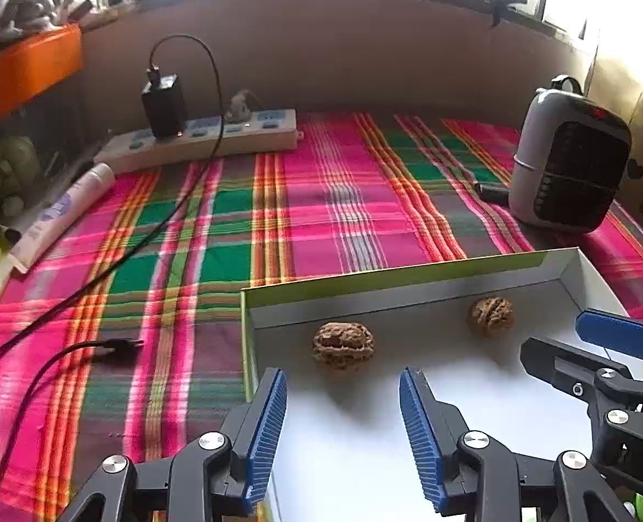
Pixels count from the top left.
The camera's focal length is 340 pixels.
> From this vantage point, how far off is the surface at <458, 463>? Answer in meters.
Approximately 0.067 meters.
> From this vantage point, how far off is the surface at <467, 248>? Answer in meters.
Approximately 0.249 meters.
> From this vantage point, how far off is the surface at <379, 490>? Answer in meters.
Approximately 0.127 meters.
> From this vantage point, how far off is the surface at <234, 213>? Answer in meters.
Approximately 0.276 meters.
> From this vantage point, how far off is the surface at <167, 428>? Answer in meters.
Approximately 0.148 meters.
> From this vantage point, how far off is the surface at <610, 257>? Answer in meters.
Approximately 0.253 meters.
